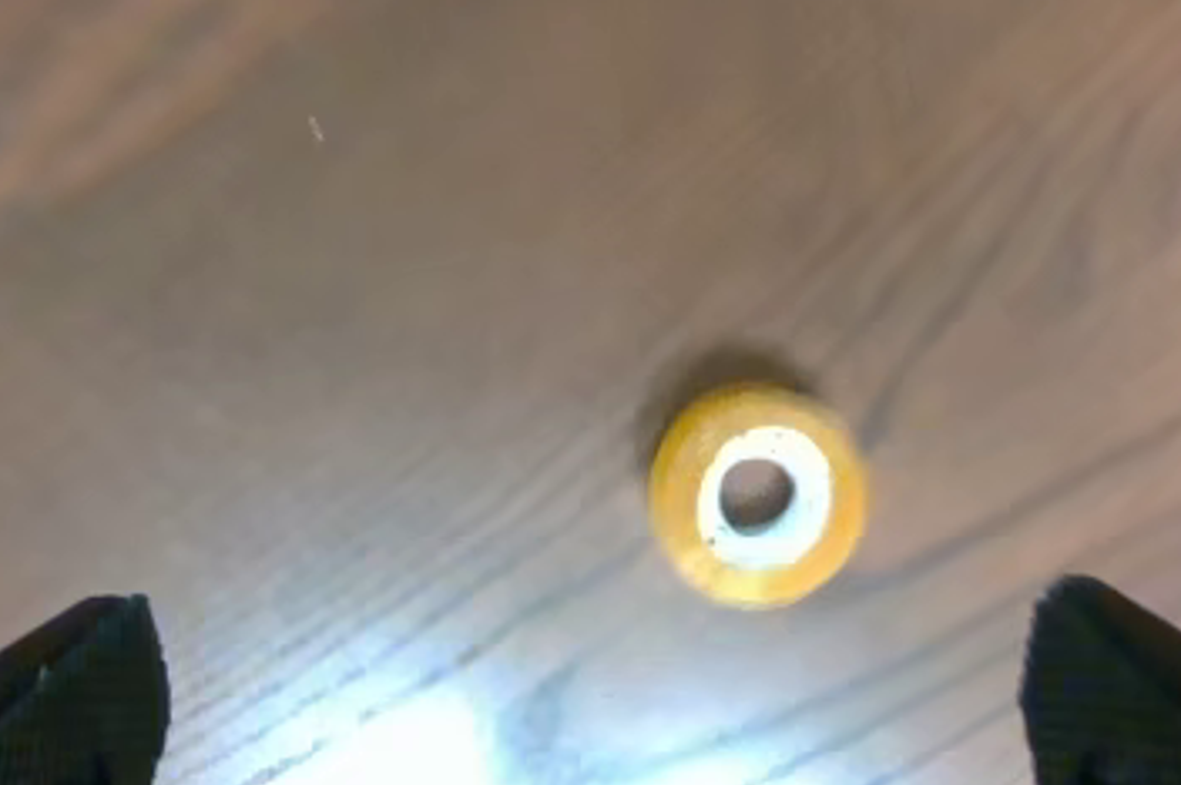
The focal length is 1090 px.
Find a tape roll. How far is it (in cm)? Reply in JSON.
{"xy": [763, 561], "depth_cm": 28.5}
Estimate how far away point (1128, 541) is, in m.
0.315
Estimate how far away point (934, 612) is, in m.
0.309
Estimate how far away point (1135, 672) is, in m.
0.078
